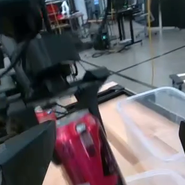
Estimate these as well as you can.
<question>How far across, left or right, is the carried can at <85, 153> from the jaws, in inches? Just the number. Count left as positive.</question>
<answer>1.0</answer>
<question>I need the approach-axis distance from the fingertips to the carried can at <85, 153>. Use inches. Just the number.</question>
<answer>3.0</answer>
